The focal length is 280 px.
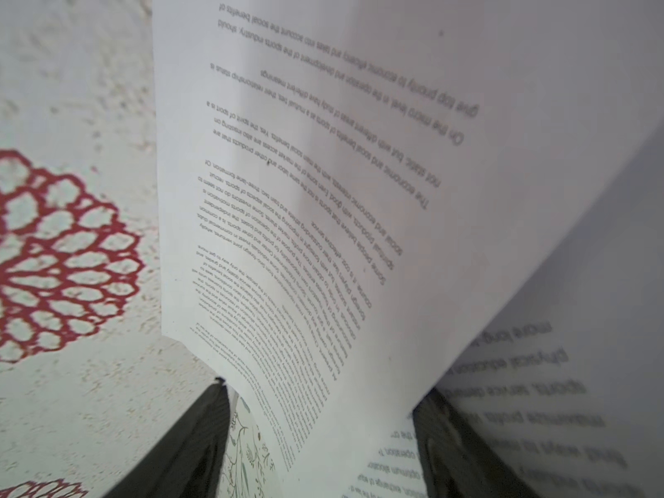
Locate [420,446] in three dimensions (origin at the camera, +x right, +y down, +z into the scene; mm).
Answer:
(28, 60, 93)

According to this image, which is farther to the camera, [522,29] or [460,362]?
[460,362]

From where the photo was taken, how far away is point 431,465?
8.4 centimetres

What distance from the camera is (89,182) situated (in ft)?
0.56

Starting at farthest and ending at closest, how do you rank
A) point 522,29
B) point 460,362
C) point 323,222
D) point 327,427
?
point 327,427
point 323,222
point 460,362
point 522,29

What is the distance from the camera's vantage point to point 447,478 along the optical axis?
80mm

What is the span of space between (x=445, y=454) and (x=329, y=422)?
9.4 cm

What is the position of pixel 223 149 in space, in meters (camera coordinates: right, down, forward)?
(-0.066, -0.057, 0.165)

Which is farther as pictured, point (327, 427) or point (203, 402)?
point (327, 427)

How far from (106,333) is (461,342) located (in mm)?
291

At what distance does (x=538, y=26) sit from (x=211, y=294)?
230 millimetres

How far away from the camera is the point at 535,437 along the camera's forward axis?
0.243 feet

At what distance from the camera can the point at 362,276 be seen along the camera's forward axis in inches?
4.67

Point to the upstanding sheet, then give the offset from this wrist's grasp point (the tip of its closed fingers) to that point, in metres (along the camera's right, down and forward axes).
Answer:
(314, 216), offset (-0.005, -0.064, 0.042)

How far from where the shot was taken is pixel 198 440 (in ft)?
0.24

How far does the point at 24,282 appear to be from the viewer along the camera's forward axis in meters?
0.18

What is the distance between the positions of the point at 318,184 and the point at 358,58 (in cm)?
5.0

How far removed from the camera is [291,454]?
0.20m
